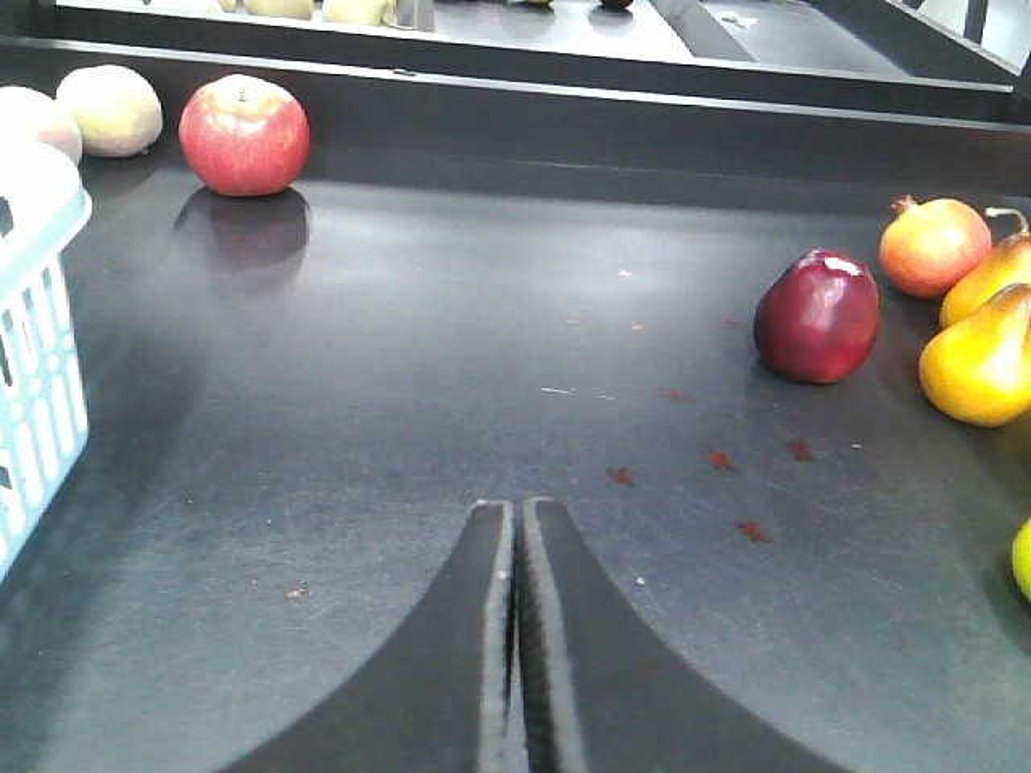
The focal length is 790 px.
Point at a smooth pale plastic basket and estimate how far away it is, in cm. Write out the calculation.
Pixel: (41, 186)
Edge pixels: (45, 145), (45, 508)
Apparent size = 508 - 145 = 363 px
Real size ≈ 17.0 cm
Distance = focal length × real size / apparent size = 790 × 17.0 / 363 = 37.0 cm
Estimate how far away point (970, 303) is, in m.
0.572
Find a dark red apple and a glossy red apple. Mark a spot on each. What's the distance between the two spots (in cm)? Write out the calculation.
Dark red apple: at (817, 314), depth ≈ 51.0 cm
Glossy red apple: at (245, 136), depth ≈ 63.3 cm
Offset across the image ≈ 43.2 cm
Depth offset = 63.3 - 51.0 = 12.3 cm
Total distance = √(offset across the image² + depth offset²) = √(43.2² + 12.3²) = 44.9 cm
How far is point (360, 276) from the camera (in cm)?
60.4
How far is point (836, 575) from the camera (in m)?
0.419
